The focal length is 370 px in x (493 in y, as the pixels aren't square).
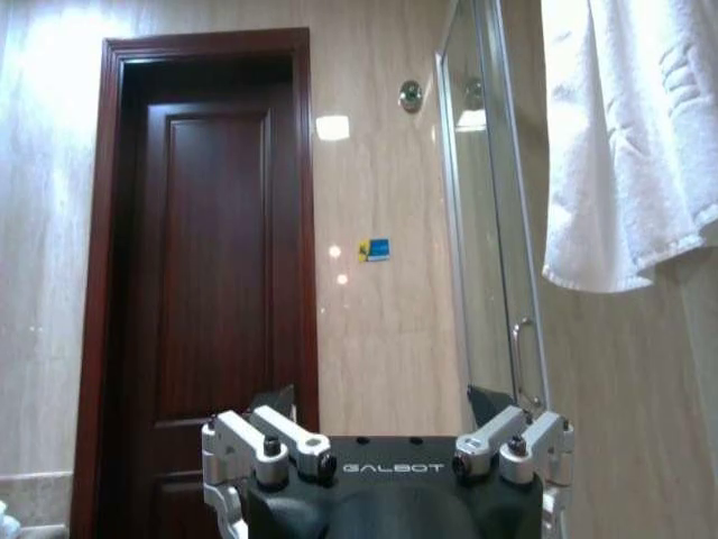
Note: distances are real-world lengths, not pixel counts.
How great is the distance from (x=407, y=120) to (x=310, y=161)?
41.0 cm

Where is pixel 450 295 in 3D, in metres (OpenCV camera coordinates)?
(0.326, 0.060, 1.359)

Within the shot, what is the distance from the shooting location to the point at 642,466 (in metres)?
1.200

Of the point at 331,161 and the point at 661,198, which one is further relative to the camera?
the point at 331,161

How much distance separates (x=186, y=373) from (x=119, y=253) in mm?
428

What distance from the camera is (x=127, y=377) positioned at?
1366 mm

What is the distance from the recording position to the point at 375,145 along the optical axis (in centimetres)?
144.3

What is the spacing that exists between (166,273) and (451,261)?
3.656ft

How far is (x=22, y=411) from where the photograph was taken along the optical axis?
123.8cm

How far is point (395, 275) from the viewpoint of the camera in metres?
1.365

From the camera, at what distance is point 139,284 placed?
1.426 metres

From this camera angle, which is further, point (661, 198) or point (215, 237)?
point (215, 237)

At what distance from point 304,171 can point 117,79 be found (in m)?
0.798

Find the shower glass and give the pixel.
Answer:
[479,213]

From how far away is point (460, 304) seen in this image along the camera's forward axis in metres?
1.324

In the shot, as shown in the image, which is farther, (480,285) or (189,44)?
(189,44)

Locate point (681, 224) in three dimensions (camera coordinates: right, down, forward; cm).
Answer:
(49.9, -5.9, 56.7)

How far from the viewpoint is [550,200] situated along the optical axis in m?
0.712
